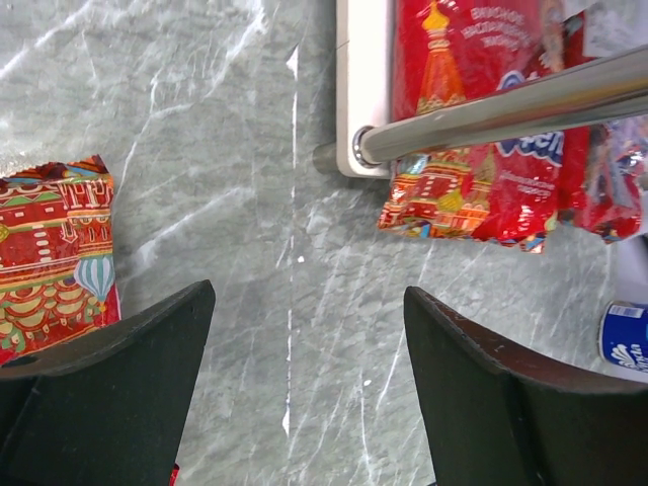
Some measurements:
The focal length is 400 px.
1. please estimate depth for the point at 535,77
0.301 meters
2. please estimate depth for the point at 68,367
0.071 meters
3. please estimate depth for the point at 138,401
0.092 meters
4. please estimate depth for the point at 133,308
0.271 meters
